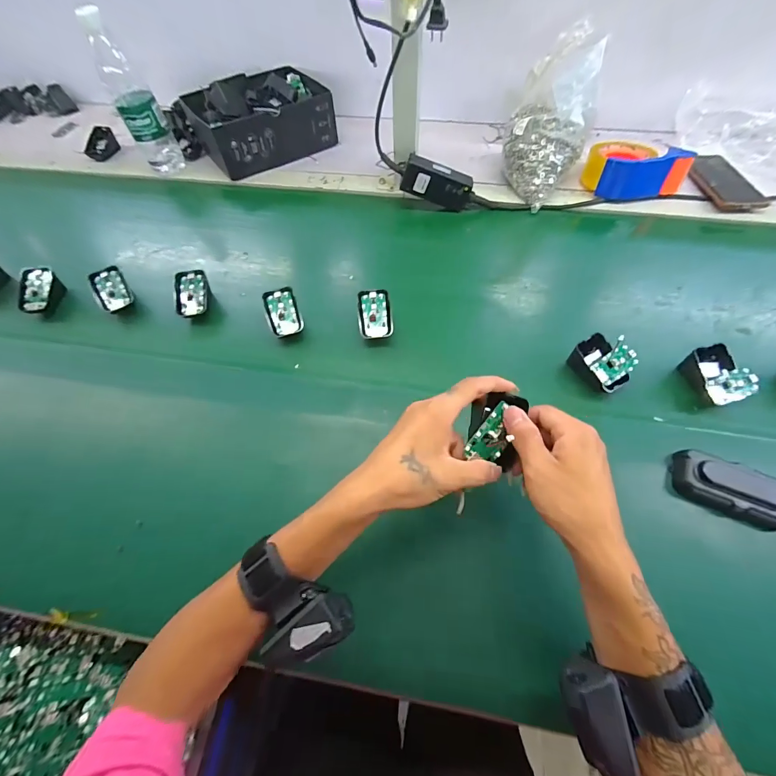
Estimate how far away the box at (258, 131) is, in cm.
71.6
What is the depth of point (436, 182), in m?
0.591
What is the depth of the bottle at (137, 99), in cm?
63.9
